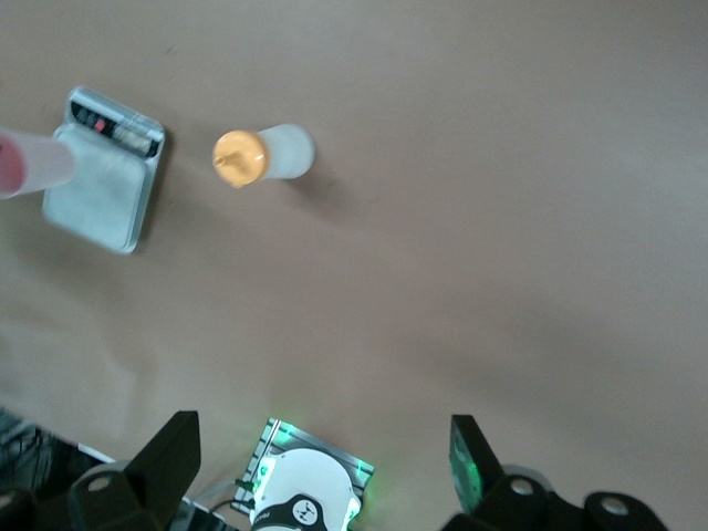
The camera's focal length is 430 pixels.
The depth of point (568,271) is 22 inches.
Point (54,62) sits 24 inches from the camera.
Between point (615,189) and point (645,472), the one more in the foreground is point (615,189).
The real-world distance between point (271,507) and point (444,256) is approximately 18 inches.
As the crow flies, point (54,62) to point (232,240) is 14 inches.
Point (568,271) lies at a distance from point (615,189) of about 5 inches.
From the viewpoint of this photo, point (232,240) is 25 inches away.
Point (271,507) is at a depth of 25 inches.
